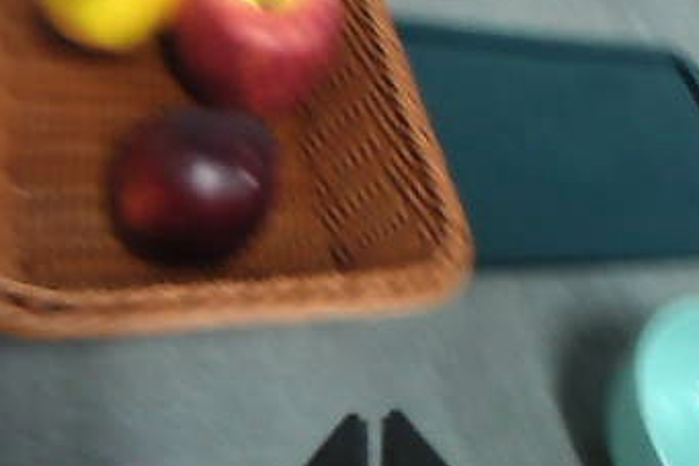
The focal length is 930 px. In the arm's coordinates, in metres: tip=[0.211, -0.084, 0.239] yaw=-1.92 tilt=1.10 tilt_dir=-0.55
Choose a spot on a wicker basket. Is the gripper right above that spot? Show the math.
Wicker basket: pixel (363, 235)
Where the gripper would land: below the image
Offset right in the image ≈ 0.066 m
Offset up in the image ≈ 0.193 m
Image right, in the arm's axes = (cos(yaw), sin(yaw)) = (cos(-1.92), sin(-1.92)) = (-0.342, -0.940)
Image up, in the arm's axes = (-sin(yaw), cos(yaw)) = (0.940, -0.342)
Move = offset right × image right + offset up × image up = 0.066 × (-0.342, -0.940) + 0.193 × (0.940, -0.342) = (0.159, -0.128) m
Target = tip + move = (0.211, -0.084) + (0.159, -0.128) = (0.370, -0.212) m
Length of the move = √(0.159² + (-0.128)²) = 0.204 m
Lined up (within 0.02 m)? 0.204 ≥ 0.02, so no
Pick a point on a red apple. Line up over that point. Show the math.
Red apple: pixel (259, 25)
Where the gripper would land: below the image
Offset right in the image ≈ 0.001 m
Offset up in the image ≈ 0.248 m
Image right, in the arm's axes = (cos(yaw), sin(yaw)) = (cos(-1.92), sin(-1.92)) = (-0.342, -0.940)
Image up, in the arm's axes = (-sin(yaw), cos(yaw)) = (0.940, -0.342)
Move = offset right × image right + offset up × image up = 0.001 × (-0.342, -0.940) + 0.248 × (0.940, -0.342) = (0.233, -0.086) m
Target = tip + move = (0.211, -0.084) + (0.233, -0.086) = (0.444, -0.170) m
Length of the move = √(0.233² + (-0.086)²) = 0.248 m
Lined up to begin with (within 0.02 m)? 0.248 ≥ 0.02, so no
